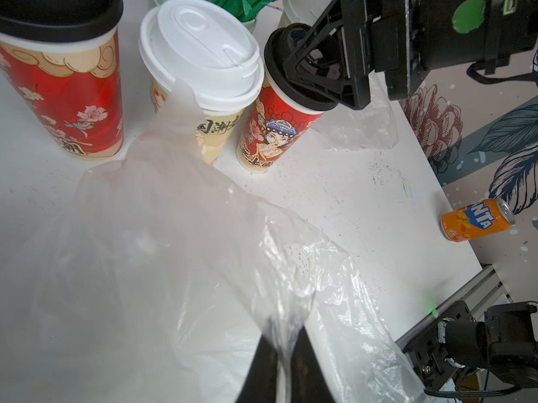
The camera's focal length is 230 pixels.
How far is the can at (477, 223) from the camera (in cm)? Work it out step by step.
Real size ~ 6.6 cm
Opposite edges: (472, 204), (481, 236)
Size in the image = sqrt((481 - 472)**2 + (236 - 204)**2) = 33 px
Depth = focal length * real size / size in the image = 230 * 6.6 / 33 = 46.0 cm
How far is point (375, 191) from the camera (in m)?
0.476
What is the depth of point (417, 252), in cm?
46.7
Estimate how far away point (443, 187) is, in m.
0.659
